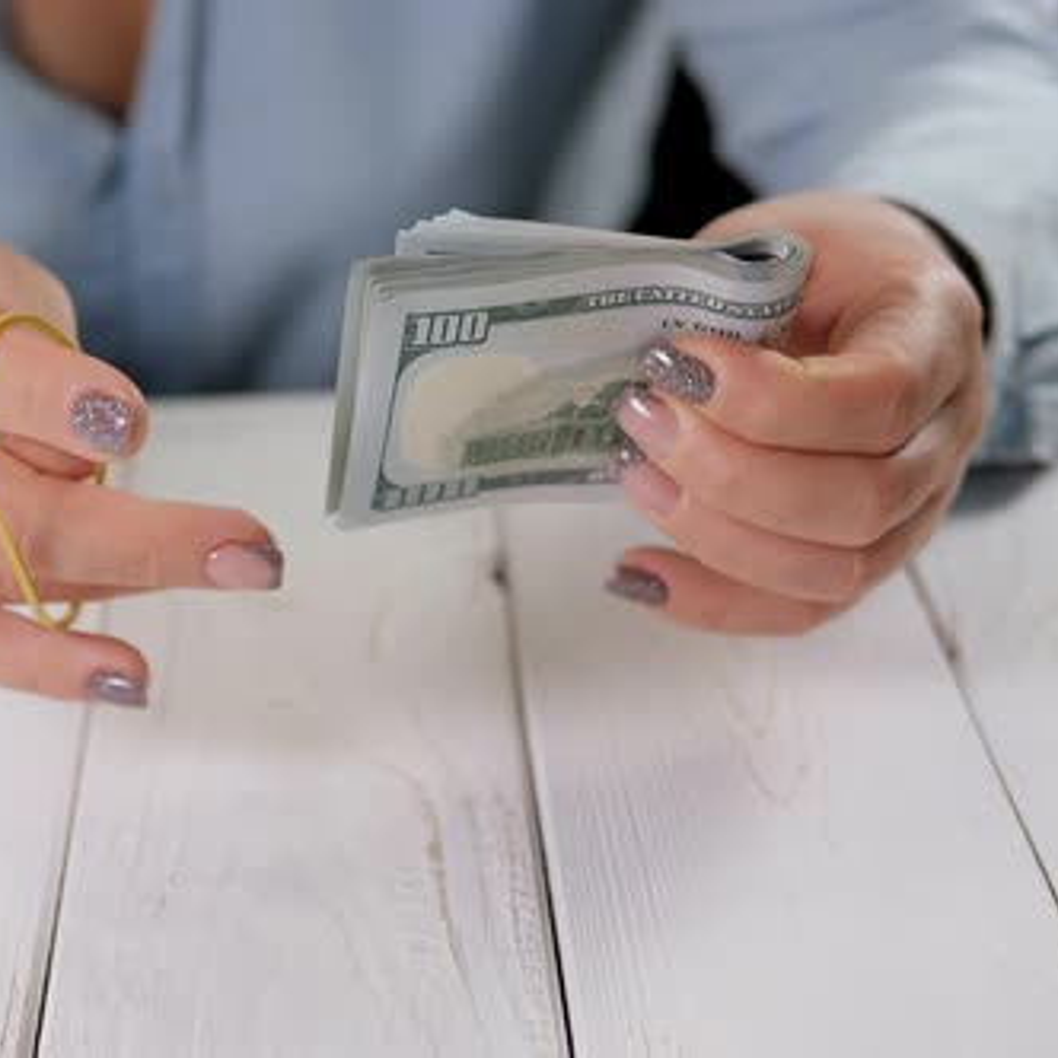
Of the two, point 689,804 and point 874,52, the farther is point 874,52.
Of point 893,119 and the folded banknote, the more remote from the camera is point 893,119.
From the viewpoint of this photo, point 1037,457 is 61 cm away.
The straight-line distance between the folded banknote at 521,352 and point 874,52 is 19 cm.
